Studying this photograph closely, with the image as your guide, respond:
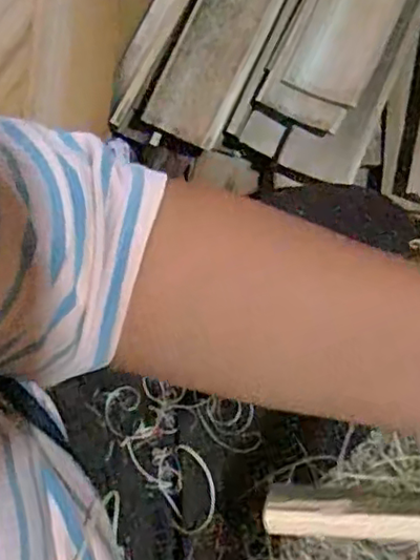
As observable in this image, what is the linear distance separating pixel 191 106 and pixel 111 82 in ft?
0.268

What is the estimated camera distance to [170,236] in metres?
0.267

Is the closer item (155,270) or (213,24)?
(155,270)

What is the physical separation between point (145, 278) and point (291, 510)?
99mm

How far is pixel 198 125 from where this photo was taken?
541 millimetres

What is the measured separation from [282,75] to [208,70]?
0.063 metres

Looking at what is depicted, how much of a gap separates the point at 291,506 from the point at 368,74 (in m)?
0.376

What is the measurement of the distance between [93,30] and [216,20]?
0.117 meters

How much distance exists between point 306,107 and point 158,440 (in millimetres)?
283

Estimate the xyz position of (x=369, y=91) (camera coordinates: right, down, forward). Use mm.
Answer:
(128, -152, 512)

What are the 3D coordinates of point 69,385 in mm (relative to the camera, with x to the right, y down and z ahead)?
(-84, 62, 404)

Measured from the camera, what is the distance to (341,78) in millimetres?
508

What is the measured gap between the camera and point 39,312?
0.829ft

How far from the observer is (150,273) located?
0.854 feet

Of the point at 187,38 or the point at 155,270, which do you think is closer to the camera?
the point at 155,270

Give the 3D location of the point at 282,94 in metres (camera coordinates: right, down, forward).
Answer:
(0.061, -0.154, 0.528)

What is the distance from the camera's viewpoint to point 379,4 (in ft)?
1.668

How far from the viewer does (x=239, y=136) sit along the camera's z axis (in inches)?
21.91

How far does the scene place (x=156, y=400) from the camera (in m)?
0.431

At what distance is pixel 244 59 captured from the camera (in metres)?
0.532
